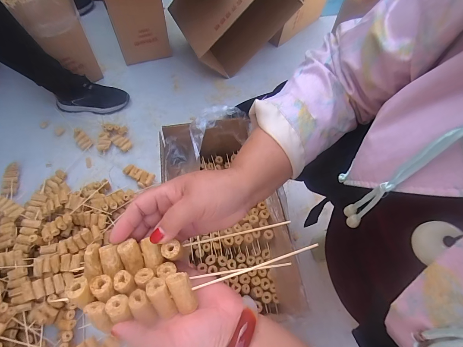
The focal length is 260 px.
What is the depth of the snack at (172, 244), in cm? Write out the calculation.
Endpoints: (101, 235), (290, 225)
Physical span ≈ 19.1 cm
Span in pixels = √((290 - 101)² + (235 - 225)²) = 189 px
Distance = focal length · physical span / span in pixels = 260 · 19.1 / 189 = 26.3 cm
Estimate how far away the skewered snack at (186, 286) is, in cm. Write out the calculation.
Endpoints: (98, 250), (316, 247)
Physical span ≈ 20.1 cm
Span in pixels = √((316 - 98)² + (250 - 247)²) = 218 px
Distance = focal length · physical span / span in pixels = 260 · 20.1 / 218 = 24.0 cm
